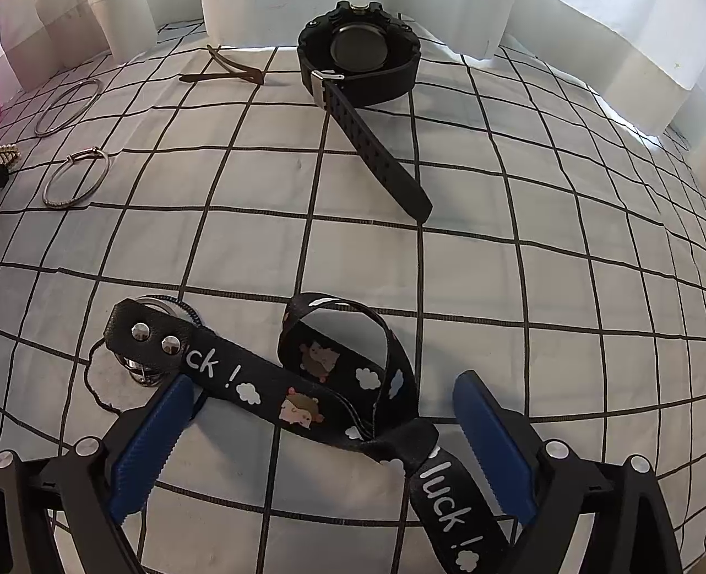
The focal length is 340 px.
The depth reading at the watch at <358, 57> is 16.6 cm.
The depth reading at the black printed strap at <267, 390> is 10.3 cm.
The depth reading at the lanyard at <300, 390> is 10.3 cm.
